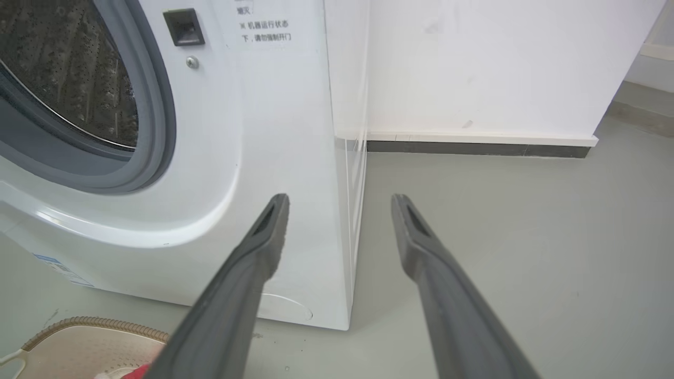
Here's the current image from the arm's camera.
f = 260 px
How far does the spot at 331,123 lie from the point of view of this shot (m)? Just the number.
0.184

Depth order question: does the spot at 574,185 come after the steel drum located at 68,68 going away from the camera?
Yes

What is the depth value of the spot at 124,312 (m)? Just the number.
0.515

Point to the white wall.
501,62

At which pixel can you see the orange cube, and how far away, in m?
No orange cube visible

